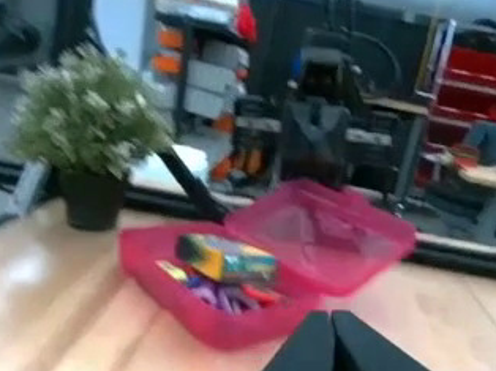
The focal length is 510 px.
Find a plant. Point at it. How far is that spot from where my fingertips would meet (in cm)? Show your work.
Where the fingertips would meet: at (325, 327), depth ≈ 10.9 cm
Plant: at (90, 123), depth ≈ 56.5 cm
Ahead = object depth − fingertip depth = 56.5 − 10.9 = 45.6 cm
Right of the fingertips ≈ -21.6 cm
Down from the fingertips ≈ -14.8 cm
Straight-line distance = √(ahead² + right² + down²) = √(45.6² + (-21.6)² + (-14.8)²) = 52.6 cm
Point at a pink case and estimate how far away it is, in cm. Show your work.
Pixel: (335, 240)
Edges: (153, 298), (408, 224)
Size in pixels = √((408 − 153)² + (298 − 224)²) = 266 px
Real size ≈ 29.2 cm
Depth = focal length × real size / size in pixels = 510 × 29.2 / 266 = 56.0 cm
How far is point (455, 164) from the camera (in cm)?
270.4
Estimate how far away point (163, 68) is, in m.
2.630
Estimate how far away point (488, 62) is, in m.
3.872
